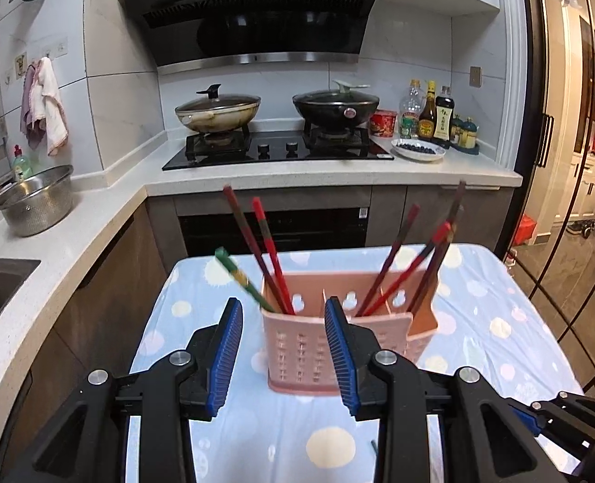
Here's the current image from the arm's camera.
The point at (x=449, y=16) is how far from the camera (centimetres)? 93.6 centimetres.
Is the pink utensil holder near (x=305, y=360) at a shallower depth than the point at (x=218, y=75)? Yes.
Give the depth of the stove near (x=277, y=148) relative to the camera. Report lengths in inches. 37.9 inches.
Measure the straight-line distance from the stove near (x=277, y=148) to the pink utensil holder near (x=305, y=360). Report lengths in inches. 32.6 inches.
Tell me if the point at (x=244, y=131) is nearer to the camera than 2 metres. Yes.
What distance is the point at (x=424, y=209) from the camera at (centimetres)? 87.6 centimetres.
